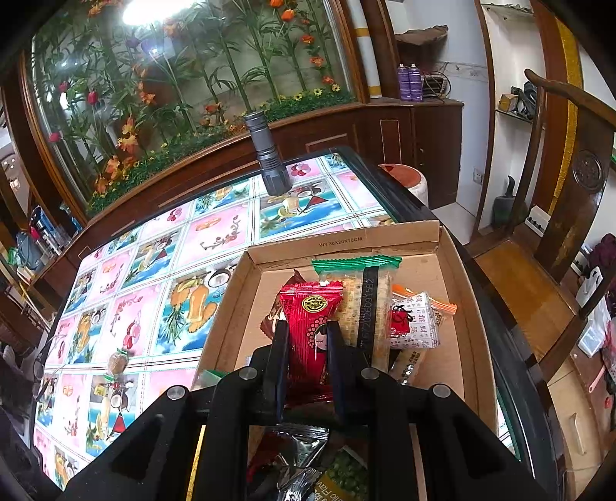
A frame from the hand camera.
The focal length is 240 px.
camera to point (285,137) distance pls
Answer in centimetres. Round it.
106 cm
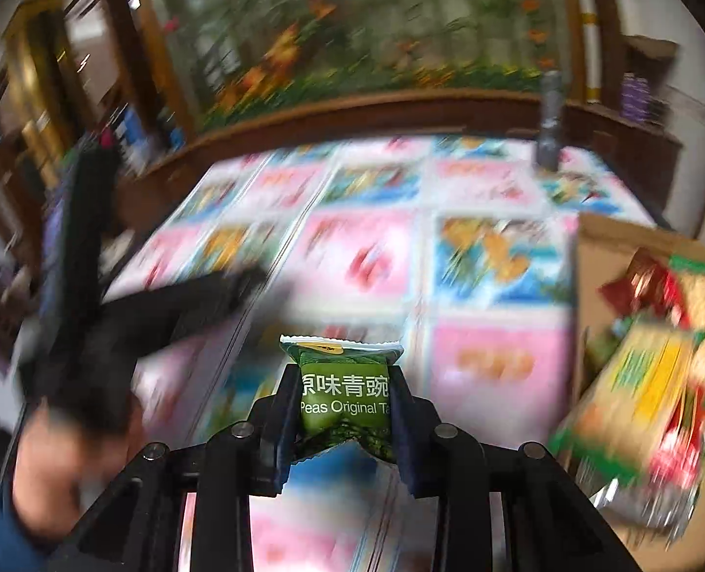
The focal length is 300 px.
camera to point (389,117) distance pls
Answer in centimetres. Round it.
105 cm
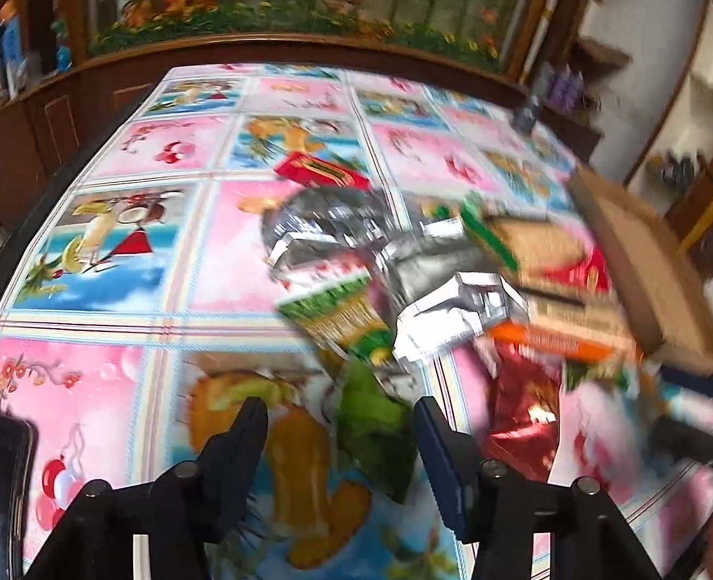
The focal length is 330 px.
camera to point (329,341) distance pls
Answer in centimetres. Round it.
14 cm
